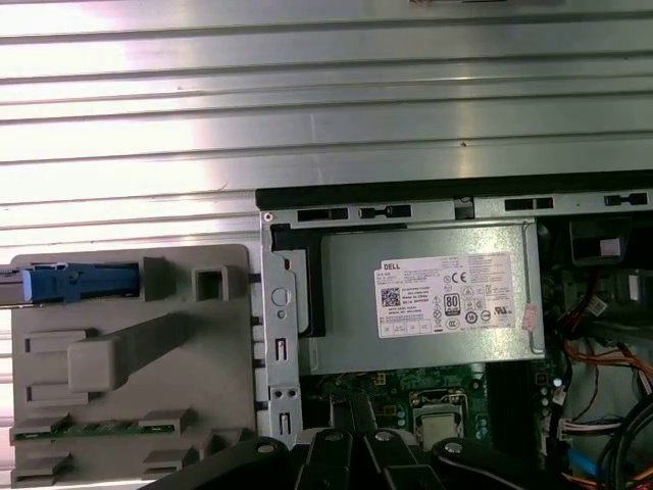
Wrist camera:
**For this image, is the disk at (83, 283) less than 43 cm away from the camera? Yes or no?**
yes

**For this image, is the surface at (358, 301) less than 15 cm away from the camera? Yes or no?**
no

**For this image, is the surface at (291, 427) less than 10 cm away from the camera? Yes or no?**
no

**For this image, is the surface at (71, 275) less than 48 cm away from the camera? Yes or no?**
yes

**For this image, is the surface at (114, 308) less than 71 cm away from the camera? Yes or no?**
yes

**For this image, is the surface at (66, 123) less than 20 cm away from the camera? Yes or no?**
no

